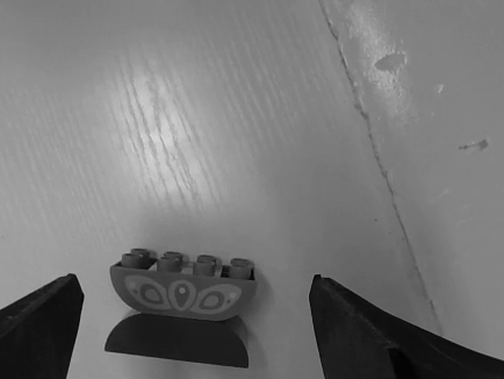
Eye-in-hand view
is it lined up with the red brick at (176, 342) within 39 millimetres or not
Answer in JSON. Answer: {"answer": false}
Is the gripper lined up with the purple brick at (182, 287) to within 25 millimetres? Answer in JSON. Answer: {"answer": false}
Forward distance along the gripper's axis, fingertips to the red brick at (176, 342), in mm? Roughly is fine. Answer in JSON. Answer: {"answer_mm": 12}
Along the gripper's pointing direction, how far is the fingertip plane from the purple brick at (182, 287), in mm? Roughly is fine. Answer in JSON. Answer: {"answer_mm": 26}
